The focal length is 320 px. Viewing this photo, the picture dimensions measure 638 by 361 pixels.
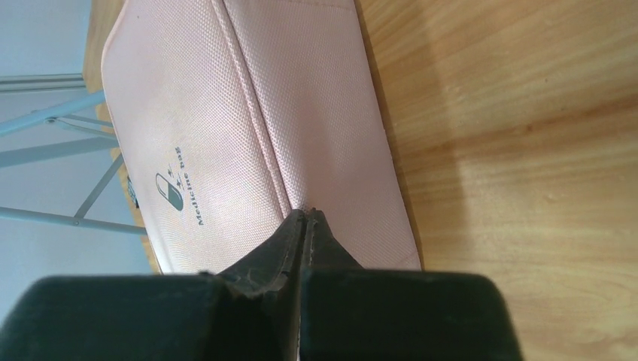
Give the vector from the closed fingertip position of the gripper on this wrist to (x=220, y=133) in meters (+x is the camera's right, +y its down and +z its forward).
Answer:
(-0.042, -0.041, 0.015)

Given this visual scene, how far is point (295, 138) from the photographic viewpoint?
0.497ft

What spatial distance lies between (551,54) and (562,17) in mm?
14

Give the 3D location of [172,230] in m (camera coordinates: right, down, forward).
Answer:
(-0.108, 0.039, 0.244)

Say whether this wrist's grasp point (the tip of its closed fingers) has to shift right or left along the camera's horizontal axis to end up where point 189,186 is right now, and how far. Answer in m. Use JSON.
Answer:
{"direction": "left", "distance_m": 0.075}

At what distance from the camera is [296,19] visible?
158mm

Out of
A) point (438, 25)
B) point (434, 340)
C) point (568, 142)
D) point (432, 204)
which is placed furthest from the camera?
point (432, 204)

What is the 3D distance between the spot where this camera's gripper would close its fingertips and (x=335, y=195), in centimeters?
2.4

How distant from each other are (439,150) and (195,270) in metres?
0.184

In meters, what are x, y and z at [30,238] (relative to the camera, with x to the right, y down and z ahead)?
(-0.680, 0.143, 0.761)

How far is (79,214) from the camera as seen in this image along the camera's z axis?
0.445 m

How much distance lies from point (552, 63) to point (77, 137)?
1.735 feet

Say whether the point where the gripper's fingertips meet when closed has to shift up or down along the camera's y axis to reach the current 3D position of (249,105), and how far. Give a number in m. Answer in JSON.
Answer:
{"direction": "up", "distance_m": 0.051}

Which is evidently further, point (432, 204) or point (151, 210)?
point (151, 210)

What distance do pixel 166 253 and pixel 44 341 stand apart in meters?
0.263

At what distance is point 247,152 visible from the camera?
0.503ft

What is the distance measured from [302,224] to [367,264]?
6.9cm

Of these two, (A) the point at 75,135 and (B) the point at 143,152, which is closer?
(B) the point at 143,152

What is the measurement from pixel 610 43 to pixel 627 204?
64mm

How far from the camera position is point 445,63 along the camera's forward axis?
0.166 metres

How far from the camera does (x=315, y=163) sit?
15.7cm

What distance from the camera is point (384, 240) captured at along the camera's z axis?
185mm

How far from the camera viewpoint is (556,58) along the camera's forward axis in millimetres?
133

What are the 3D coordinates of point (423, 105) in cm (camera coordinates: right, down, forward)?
(6.0, -4.1, 18.1)

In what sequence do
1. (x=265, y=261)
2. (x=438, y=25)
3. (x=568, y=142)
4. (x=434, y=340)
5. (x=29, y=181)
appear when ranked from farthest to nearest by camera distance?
(x=29, y=181), (x=438, y=25), (x=568, y=142), (x=265, y=261), (x=434, y=340)

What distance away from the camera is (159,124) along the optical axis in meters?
0.212
